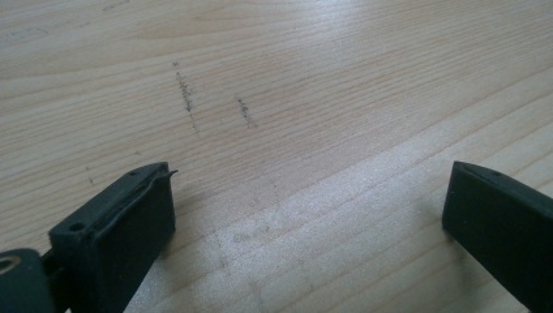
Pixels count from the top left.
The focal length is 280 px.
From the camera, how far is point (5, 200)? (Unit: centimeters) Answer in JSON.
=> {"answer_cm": 10.2}
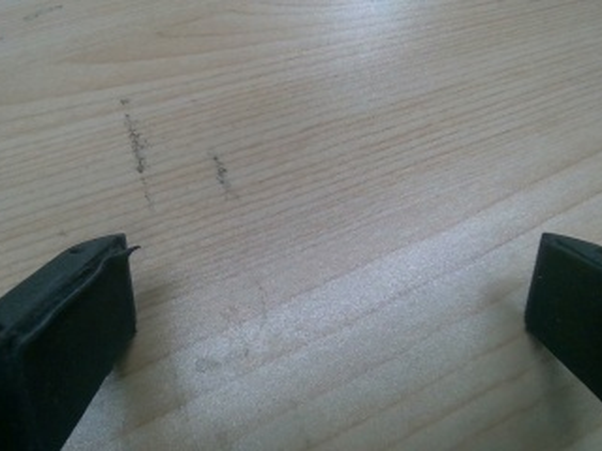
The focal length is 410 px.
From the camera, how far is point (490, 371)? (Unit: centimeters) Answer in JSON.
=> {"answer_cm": 9.4}
